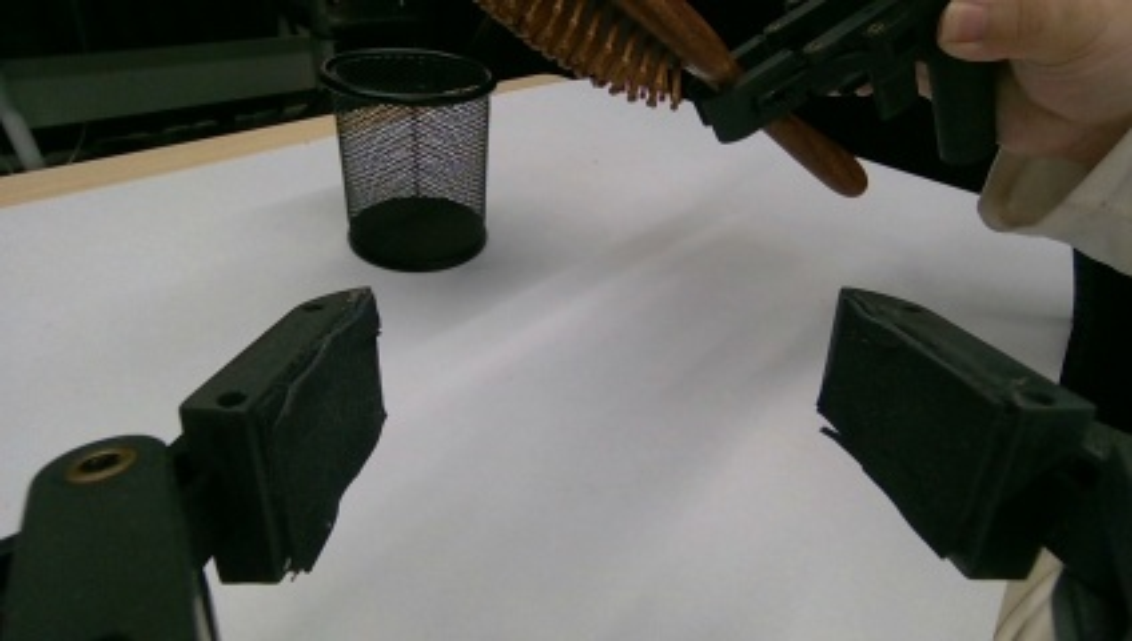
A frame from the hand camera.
**A list of the two items meant to run from right to left was accidentally written left to right. Which item heads that mistaken list, the wooden hairbrush or the cup?**
the cup

**With zero at the image's left edge, would a horizontal ruler reading at the cup exceed one at the wooden hairbrush?**
no

**Counting pixel rows from the top of the image, which of the cup or the wooden hairbrush has the higher row index?**
the cup

**A rangefinder aimed at the cup accidentally measured the wooden hairbrush instead. Is the resulting reading for the cup too low or too high?**
too low

